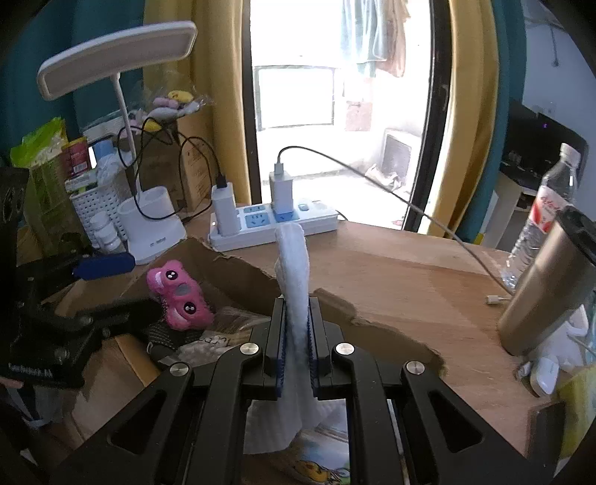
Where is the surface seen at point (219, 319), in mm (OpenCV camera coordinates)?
(-62, 62, 176)

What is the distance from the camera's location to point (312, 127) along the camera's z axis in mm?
1818

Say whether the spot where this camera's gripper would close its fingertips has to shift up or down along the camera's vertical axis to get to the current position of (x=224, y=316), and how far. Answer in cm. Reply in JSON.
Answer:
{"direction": "down", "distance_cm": 2.4}

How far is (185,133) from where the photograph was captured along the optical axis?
0.323 m

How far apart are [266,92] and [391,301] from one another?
6.414ft

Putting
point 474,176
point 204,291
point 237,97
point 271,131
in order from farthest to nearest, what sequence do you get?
point 271,131 > point 474,176 > point 237,97 > point 204,291

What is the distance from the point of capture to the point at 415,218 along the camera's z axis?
1.130 meters

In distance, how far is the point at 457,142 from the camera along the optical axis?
57.2cm

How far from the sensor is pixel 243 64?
453mm

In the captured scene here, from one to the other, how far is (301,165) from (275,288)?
80.49 inches

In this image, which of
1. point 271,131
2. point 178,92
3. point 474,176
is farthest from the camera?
point 271,131

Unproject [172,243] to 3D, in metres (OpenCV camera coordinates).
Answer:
(-0.182, -0.001, 0.308)

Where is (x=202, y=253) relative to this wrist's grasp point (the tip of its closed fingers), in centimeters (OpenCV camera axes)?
(-9.8, -2.6, 9.8)

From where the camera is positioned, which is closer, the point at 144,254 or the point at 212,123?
the point at 144,254

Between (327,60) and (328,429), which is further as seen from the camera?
(327,60)

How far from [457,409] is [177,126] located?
41.7cm

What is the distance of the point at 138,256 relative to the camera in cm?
28.5

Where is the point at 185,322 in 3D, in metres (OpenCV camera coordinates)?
(-0.093, 0.067, 0.173)

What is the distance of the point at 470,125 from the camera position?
1.688 ft

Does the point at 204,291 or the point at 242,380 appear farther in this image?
the point at 204,291

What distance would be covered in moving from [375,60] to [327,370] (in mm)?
1568

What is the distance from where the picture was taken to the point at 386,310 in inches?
9.03

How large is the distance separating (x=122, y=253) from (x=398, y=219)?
171.9 cm

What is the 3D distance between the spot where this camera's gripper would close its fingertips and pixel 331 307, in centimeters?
3.9

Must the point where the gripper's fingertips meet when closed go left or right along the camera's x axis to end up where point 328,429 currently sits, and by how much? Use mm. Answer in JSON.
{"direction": "right", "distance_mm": 20}

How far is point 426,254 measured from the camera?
0.972ft

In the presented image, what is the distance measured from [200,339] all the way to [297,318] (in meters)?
0.096
